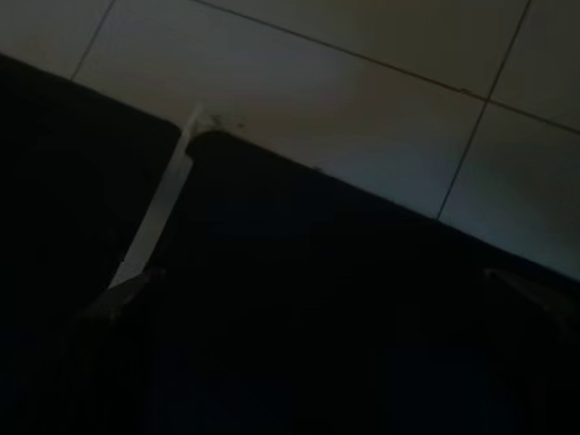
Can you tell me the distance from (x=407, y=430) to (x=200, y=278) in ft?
0.545

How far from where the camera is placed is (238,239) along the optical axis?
1.184 ft

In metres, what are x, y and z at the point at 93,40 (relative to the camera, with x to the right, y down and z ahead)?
(-0.151, -0.135, 0.408)

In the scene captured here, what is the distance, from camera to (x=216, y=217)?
0.366 metres

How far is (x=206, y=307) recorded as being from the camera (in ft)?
1.153

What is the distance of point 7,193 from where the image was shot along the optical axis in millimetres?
384

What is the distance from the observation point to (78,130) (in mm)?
391

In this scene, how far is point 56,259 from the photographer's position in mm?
369

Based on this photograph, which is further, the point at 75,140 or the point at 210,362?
the point at 75,140

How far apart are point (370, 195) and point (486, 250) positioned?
0.085m

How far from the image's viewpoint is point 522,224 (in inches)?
13.93

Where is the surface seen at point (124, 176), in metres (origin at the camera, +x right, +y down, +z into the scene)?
(-0.118, -0.029, 0.379)

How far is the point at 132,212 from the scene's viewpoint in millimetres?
372

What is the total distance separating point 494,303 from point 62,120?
0.369 m

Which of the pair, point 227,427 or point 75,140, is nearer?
point 227,427

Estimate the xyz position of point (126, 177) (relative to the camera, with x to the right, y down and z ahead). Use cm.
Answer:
(-11.7, -2.8, 37.9)

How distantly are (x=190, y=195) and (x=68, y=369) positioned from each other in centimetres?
30.5

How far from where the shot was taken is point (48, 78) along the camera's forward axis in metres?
0.403

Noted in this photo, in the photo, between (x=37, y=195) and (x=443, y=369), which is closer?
(x=443, y=369)

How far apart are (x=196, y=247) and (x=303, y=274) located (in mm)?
76

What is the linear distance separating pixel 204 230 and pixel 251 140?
7.3 centimetres
